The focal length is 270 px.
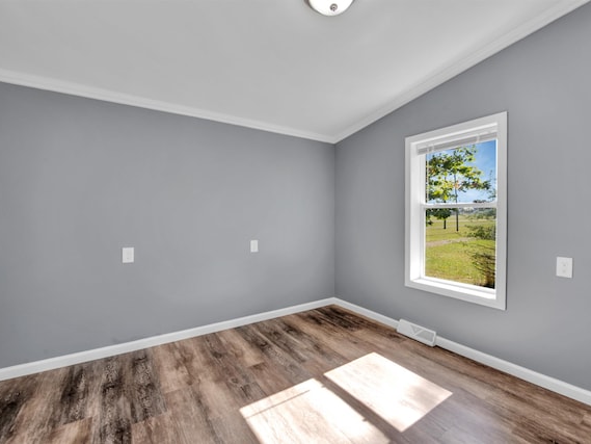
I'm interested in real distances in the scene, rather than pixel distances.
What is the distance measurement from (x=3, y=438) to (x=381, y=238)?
10.4 ft

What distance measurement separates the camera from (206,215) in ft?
9.50

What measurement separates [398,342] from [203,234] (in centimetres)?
224

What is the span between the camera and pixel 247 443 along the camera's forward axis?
149cm

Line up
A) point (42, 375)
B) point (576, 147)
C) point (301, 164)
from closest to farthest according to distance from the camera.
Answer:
point (576, 147), point (42, 375), point (301, 164)

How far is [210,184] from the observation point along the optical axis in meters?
2.92

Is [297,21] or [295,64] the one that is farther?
[295,64]

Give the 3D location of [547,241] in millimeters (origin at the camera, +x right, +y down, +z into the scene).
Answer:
(1818, 142, 1851)

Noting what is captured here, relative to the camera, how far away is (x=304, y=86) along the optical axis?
8.30ft

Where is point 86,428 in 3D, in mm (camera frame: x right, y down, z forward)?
(-1212, 1207, 1652)

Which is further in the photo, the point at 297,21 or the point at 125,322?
the point at 125,322

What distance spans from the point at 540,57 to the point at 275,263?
3010 millimetres

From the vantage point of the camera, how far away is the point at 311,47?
79.1 inches

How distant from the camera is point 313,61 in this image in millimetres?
2179

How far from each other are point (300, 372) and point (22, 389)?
1981mm

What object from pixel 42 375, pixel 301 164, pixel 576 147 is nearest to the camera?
pixel 576 147

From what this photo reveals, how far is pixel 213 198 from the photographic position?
293 cm

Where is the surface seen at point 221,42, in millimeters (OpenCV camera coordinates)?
(-507, -1252, 1918)

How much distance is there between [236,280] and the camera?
307 cm

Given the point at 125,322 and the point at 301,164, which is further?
the point at 301,164

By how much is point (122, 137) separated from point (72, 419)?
2127 millimetres

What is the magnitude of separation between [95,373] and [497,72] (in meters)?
3.98

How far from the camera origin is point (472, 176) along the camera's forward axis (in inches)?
95.8
